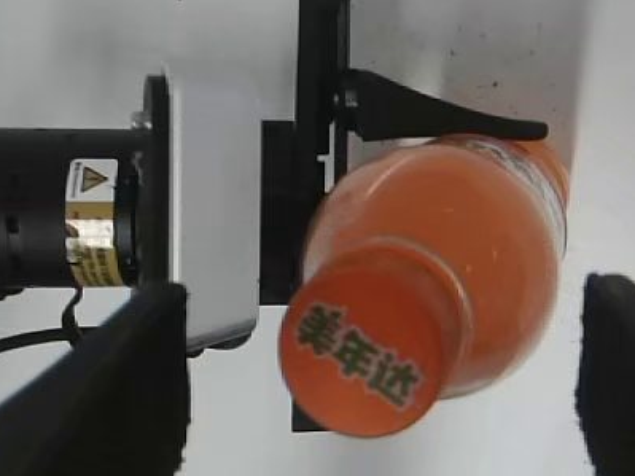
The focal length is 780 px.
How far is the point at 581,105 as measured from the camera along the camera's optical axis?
337 mm

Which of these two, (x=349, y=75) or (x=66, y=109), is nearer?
(x=349, y=75)

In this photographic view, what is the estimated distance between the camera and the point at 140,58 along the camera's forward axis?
1.341 feet

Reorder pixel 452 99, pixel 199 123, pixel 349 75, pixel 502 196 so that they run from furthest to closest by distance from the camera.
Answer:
pixel 452 99 > pixel 349 75 > pixel 199 123 > pixel 502 196

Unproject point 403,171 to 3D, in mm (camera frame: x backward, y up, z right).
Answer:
(-171, 15, 19)

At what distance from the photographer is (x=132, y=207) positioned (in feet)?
0.853

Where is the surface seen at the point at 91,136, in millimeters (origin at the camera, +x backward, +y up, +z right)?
(-275, 35, -77)

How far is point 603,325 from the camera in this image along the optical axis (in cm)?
10.4

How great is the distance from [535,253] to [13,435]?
115 millimetres

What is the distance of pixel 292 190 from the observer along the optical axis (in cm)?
25.7

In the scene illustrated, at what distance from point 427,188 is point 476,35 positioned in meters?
0.207

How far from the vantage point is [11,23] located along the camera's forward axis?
0.431 m

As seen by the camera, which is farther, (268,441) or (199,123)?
(268,441)

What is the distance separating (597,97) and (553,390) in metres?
0.136

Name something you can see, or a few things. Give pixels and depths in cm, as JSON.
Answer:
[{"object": "cap", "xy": [363, 357], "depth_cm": 12.7}]

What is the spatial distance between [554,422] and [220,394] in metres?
0.169

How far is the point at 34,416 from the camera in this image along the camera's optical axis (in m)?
0.087

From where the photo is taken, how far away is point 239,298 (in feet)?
0.661
